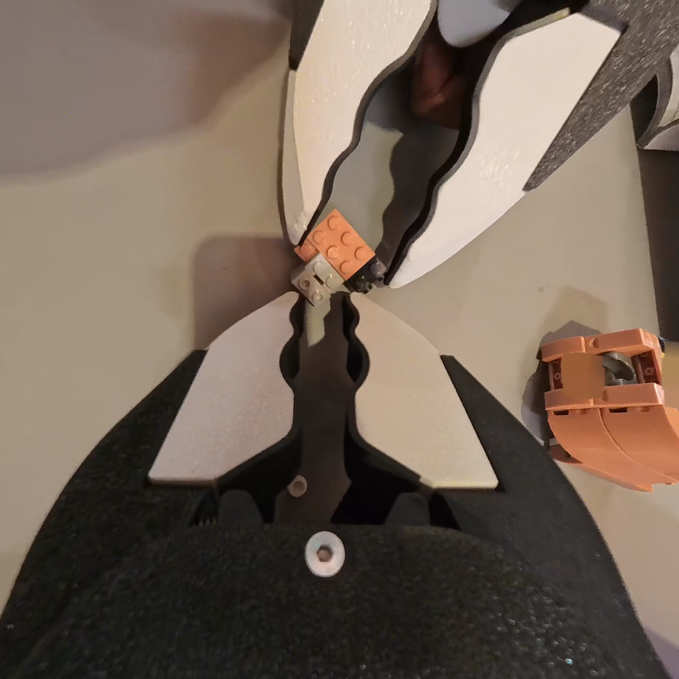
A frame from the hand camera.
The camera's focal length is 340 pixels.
(1) What's the 3D distance the spot at (364, 16) to the spot at (100, 136)? No need to be exact.
Solution: 12 cm
(2) I need the actual distance from the spot at (397, 320) to the spot at (308, 349), not the on-screen one. No need to be exact.
Solution: 5 cm
(3) What is the distance between the camera and the spot at (435, 419)? No need to be exact.
Solution: 8 cm
(4) What distance separates the spot at (397, 320) from the camera? No need to be exact.
Solution: 11 cm
